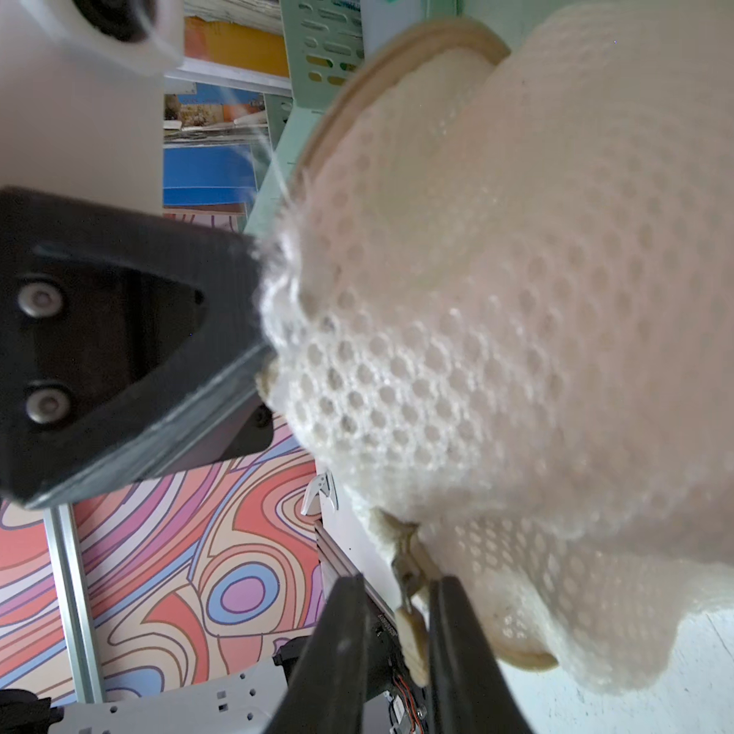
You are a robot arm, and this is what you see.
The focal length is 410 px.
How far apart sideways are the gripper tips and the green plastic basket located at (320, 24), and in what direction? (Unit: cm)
7cm to the left
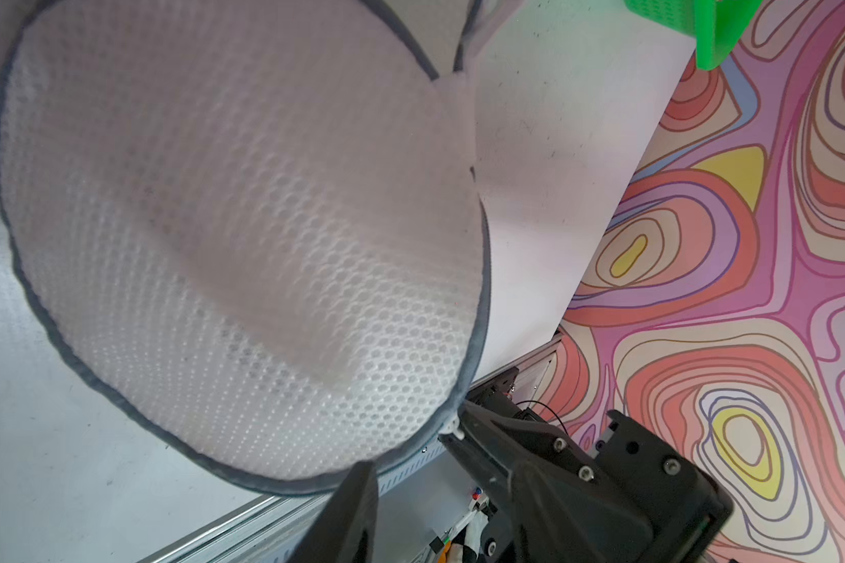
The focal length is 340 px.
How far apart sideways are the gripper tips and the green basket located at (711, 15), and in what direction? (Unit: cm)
19cm to the right
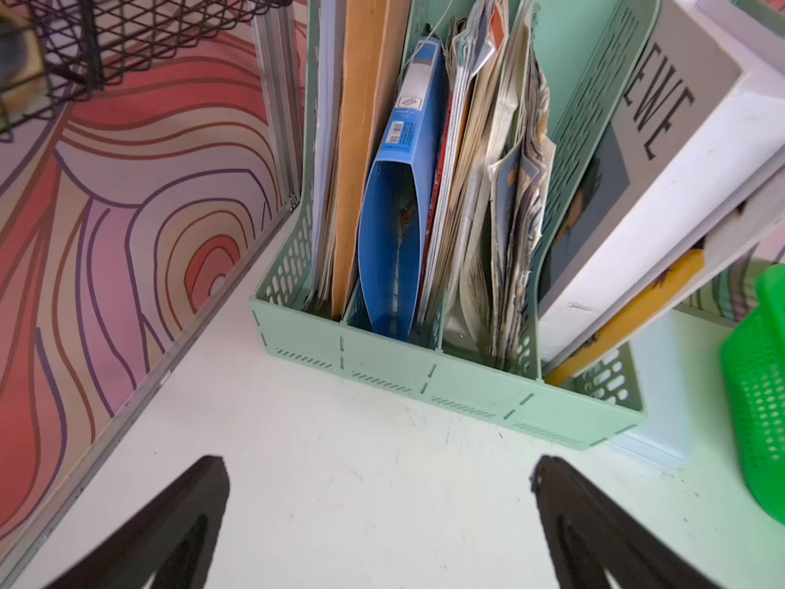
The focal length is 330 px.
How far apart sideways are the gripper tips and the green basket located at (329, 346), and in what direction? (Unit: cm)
4cm to the left
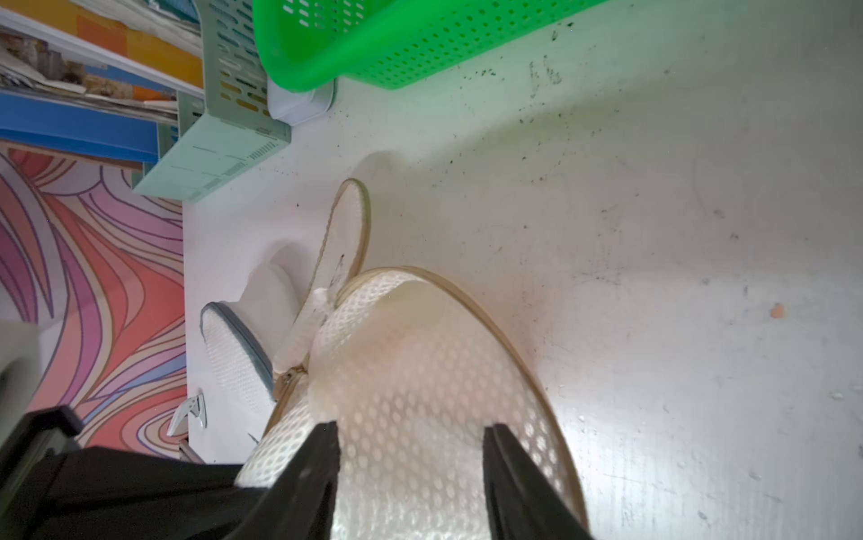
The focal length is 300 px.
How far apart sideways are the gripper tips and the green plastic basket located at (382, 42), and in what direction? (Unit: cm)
2cm to the left
